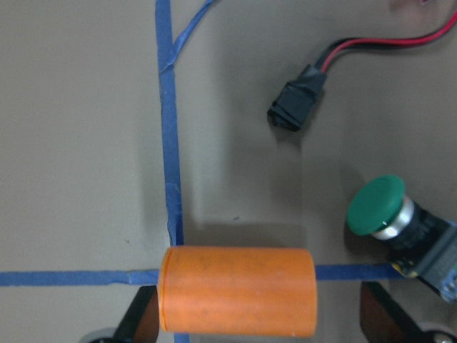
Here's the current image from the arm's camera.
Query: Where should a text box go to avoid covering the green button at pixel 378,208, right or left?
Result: left
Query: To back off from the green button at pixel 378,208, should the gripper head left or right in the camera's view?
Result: left
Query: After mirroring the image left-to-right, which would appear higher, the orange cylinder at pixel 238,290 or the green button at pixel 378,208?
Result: the green button
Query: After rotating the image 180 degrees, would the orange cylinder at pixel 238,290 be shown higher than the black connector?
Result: yes
